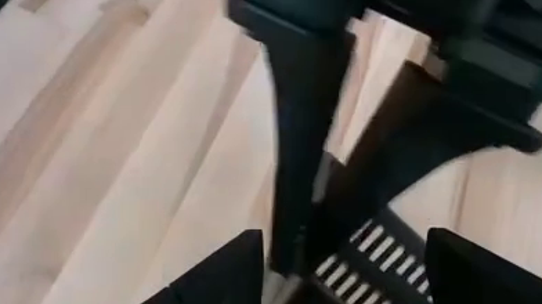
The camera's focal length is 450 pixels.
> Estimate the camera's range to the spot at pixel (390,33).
39.7 cm.
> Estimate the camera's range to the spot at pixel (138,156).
31.8 cm.
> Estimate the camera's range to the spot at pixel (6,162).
30.8 cm.
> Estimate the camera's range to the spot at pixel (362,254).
14.6 cm.
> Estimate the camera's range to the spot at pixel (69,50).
35.2 cm.
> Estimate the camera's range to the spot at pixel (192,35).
37.2 cm.
